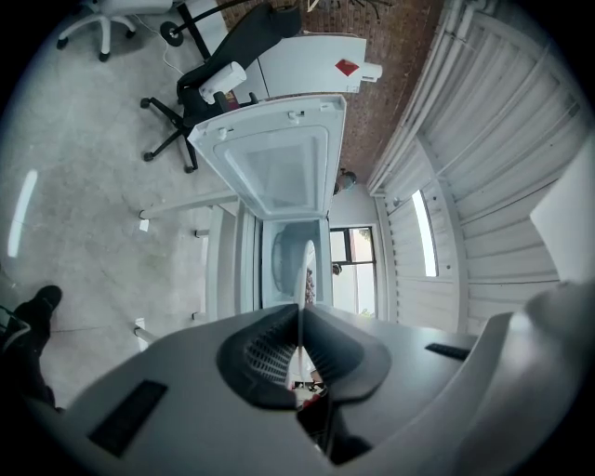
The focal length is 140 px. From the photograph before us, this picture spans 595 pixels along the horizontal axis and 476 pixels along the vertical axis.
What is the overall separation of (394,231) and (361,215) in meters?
0.875

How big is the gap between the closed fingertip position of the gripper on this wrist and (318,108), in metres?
0.223

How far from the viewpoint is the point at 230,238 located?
0.592 m

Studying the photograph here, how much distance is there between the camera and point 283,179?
0.295 meters

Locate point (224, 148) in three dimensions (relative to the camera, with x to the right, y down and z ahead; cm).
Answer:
(-12.0, -14.2, 19.0)

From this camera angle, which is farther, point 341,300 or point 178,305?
point 341,300

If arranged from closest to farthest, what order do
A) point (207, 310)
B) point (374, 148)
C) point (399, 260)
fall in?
1. point (207, 310)
2. point (374, 148)
3. point (399, 260)

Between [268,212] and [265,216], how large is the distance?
2.4 cm

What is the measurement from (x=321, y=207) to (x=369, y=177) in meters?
3.384

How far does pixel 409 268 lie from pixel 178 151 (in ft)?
11.961

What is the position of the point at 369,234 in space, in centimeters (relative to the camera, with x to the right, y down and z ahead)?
(179.7, -2.7, 332.2)

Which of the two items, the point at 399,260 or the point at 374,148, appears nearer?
the point at 374,148

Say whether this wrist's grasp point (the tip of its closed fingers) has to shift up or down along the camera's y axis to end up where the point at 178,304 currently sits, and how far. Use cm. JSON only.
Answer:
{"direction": "down", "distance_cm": 43.3}

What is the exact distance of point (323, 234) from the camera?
17.91 inches

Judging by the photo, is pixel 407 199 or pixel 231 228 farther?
pixel 407 199

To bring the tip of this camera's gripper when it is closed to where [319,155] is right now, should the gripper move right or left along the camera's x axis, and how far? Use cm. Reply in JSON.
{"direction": "right", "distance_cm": 2.8}

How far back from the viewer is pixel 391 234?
291.9 cm

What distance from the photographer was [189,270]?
0.906m

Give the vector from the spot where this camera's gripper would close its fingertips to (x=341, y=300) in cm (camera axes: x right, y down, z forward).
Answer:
(101.1, 147.9, 294.4)

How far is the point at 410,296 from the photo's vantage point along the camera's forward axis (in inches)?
85.16

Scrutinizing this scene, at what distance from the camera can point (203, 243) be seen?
3.541 ft

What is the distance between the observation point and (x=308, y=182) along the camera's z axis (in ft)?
0.987

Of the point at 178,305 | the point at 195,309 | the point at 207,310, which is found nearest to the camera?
the point at 207,310

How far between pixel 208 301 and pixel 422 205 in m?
2.301

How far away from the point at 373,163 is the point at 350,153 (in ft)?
2.024

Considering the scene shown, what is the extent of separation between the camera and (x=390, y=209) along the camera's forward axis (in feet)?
9.532

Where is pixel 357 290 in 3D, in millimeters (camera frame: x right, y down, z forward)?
(1398, 1298, 3055)
